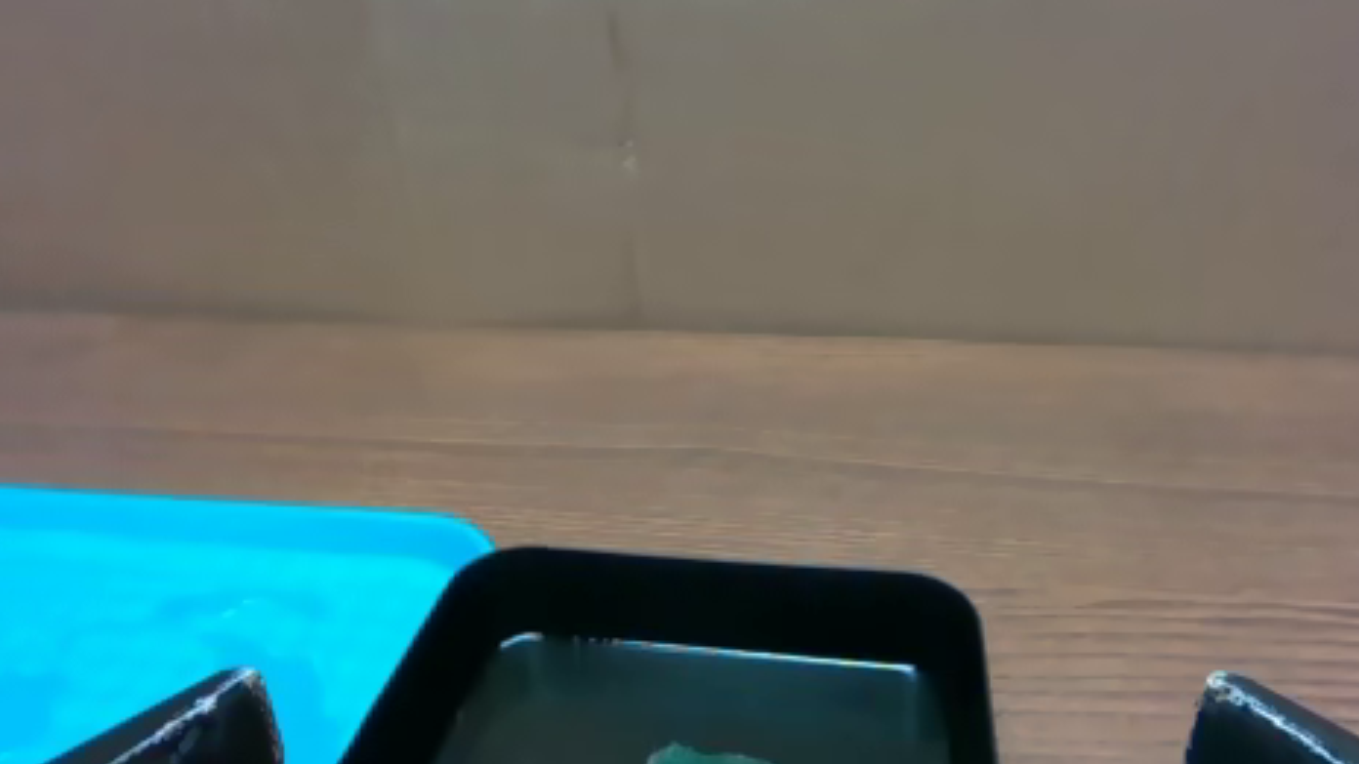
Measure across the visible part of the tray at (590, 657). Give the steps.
Real size ≈ 19.3 cm
Edge pixels: (364, 725), (991, 725)
Apparent size = 991 - 364 = 627 px
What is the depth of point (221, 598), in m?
0.403
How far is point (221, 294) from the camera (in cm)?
69.0
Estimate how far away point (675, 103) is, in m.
0.583
